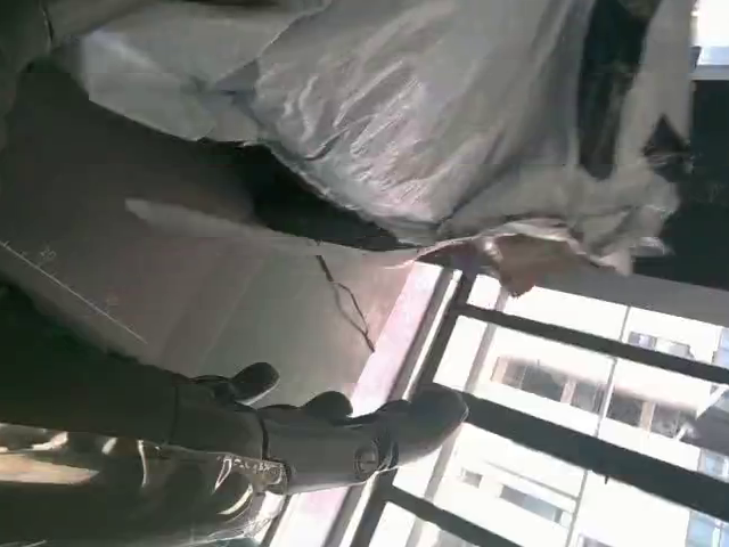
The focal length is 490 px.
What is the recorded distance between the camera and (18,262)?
22.7 centimetres

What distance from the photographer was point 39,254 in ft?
0.77

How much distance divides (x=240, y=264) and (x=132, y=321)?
0.11 meters

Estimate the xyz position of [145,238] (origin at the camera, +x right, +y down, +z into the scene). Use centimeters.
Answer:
(-13.5, -2.1, 29.5)

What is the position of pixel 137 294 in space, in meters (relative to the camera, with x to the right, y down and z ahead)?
(-0.141, 0.013, 0.296)

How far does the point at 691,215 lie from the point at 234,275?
0.30 metres

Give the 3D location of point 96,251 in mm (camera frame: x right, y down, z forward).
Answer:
(-149, -12, 265)

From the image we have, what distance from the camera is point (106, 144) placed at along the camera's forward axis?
260 millimetres

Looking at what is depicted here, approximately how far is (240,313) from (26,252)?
18.4cm

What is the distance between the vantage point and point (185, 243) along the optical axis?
327 mm

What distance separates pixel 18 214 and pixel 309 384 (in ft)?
1.18

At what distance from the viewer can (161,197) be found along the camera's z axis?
0.989 ft

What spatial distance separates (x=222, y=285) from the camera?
37.1 cm

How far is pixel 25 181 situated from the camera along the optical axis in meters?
0.22

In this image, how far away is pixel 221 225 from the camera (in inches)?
14.08

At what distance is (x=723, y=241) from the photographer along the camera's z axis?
9.90 inches

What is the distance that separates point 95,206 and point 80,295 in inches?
1.94

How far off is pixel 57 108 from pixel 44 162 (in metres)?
0.03
